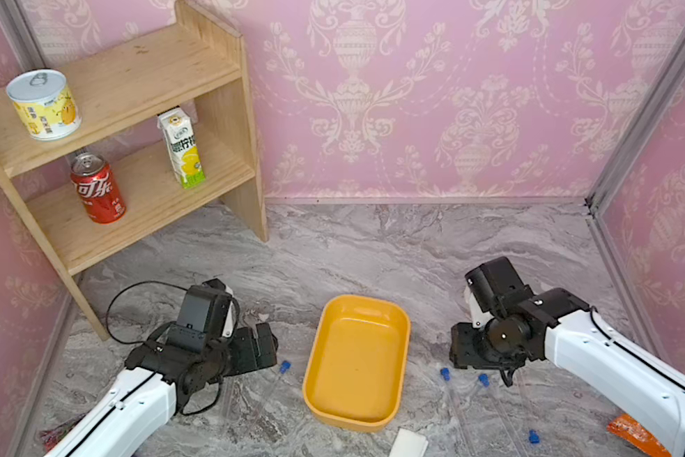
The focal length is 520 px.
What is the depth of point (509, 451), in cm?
86.5
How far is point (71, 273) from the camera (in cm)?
84.7
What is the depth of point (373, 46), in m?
0.963
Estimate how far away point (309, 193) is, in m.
1.253
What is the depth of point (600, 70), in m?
0.999
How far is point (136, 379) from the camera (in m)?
0.562
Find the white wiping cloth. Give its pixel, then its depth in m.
(408, 450), 0.863 m
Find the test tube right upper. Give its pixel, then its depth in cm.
(483, 378), 94.7 cm
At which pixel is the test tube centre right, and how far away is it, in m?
(444, 373), 0.948 m
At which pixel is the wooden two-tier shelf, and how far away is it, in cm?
(93, 151), 115.6 cm
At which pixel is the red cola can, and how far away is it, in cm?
(93, 175), 82.1 cm
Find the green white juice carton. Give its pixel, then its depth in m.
(176, 126), 0.865 m
